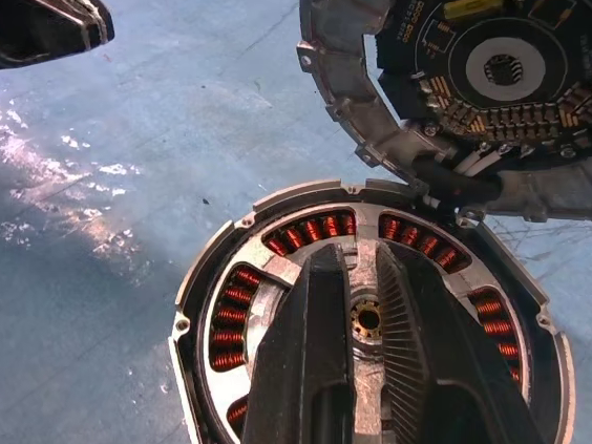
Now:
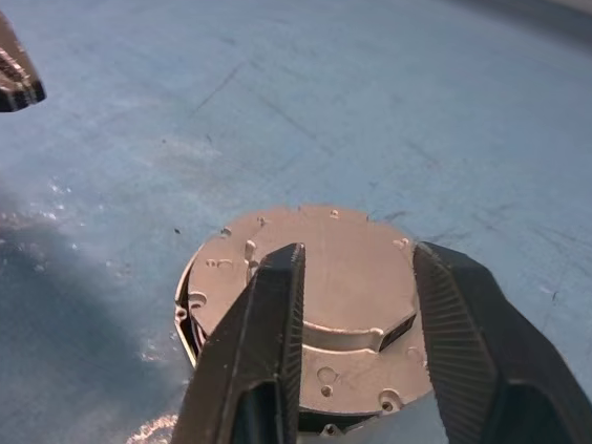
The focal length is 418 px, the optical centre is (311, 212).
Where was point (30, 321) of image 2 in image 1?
[19, 306]
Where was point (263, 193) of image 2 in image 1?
[319, 157]
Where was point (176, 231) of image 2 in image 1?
[205, 201]
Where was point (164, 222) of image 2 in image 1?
[191, 188]
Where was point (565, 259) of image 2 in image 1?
out of view
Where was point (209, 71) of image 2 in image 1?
[265, 5]
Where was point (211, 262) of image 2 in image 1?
moved
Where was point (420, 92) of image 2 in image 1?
hidden
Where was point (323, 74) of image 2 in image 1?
hidden
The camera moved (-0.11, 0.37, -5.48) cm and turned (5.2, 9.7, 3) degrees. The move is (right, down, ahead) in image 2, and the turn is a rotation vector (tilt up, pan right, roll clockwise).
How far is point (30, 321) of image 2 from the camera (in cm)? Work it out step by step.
Same point in image 1: (19, 306)
Lens distortion: small
Without the rotation = (19, 306) rotated by (-5.2, -9.7, -3) degrees = (-105, 385)
Shift in x = -105 - 30 = -135 px
Pixels from centre = -105 - 311 = -416 px
Depth = (focal length * move right - pixels from centre * move ahead) / shift = (418 * (-0.11) - (-416) * (-5.48)) / (-135) = (-45.98 - 2279.68) / (-135) = -2325.66 / (-135) = 17.2 cm
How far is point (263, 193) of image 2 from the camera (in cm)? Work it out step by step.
Same point in image 1: (319, 157)
Lens distortion: small
Without the rotation = (319, 157) rotated by (-5.2, -9.7, -3) degrees = (246, 196)
Shift in x = 246 - 263 = -17 px
Pixels from centre = 246 - 311 = -65 px
Depth = (focal length * move right - pixels from centre * move ahead) / shift = (418 * (-0.11) - (-65) * (-5.48)) / (-17) = (-45.98 - 356.2) / (-17) = -402.18 / (-17) = 23.7 cm
